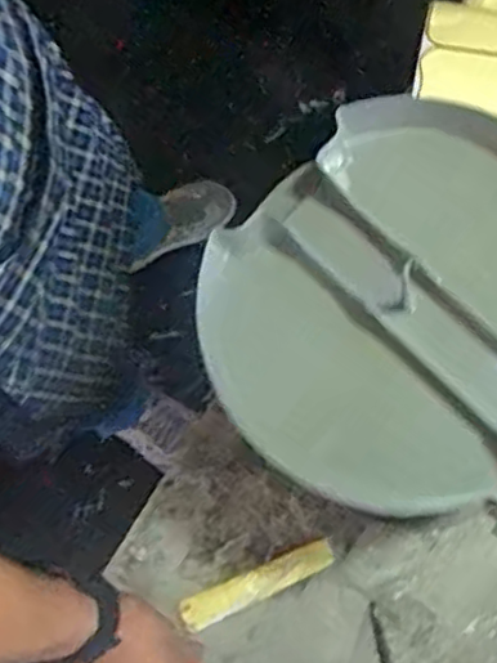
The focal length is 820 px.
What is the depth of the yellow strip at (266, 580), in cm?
61.2
